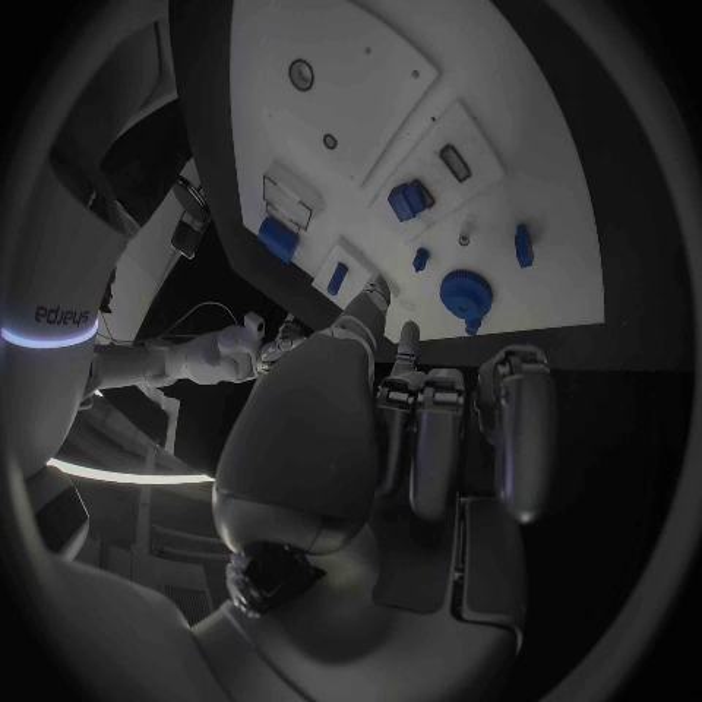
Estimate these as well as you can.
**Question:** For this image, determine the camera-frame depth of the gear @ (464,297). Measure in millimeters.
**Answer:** 187 millimeters.

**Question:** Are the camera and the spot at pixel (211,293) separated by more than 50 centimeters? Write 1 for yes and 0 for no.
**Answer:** 1

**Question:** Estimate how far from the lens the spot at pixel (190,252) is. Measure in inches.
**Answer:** 40.6 inches.

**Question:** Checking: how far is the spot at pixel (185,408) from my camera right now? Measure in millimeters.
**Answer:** 1096 millimeters.

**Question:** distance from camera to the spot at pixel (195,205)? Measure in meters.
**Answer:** 0.949 meters.

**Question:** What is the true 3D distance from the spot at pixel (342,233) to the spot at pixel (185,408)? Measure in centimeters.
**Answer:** 155.6 centimeters.

